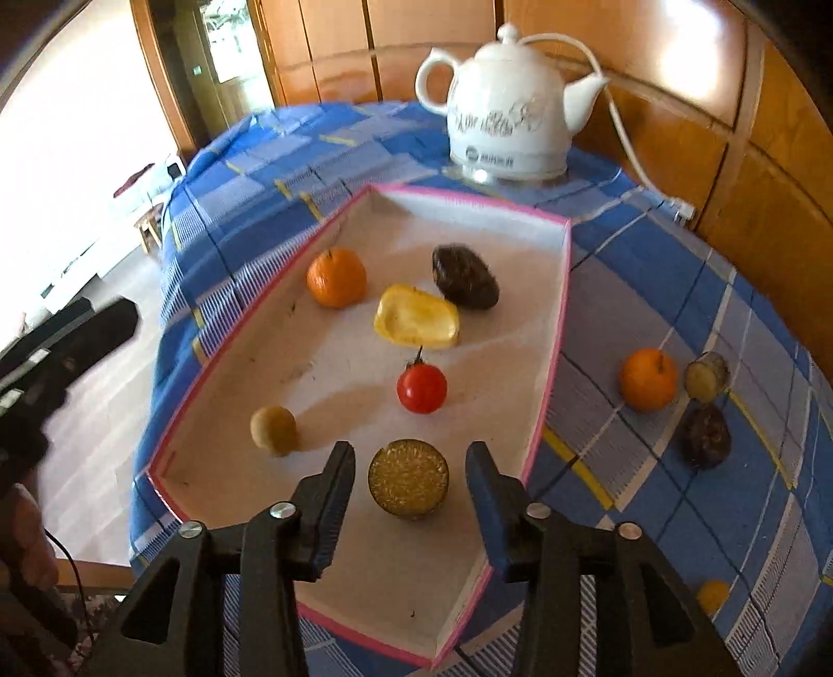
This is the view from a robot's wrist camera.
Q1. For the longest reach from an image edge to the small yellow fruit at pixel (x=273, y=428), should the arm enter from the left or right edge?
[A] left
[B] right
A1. [B] right

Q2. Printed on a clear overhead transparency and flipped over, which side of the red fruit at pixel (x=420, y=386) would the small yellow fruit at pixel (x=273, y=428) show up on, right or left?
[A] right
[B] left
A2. [A] right

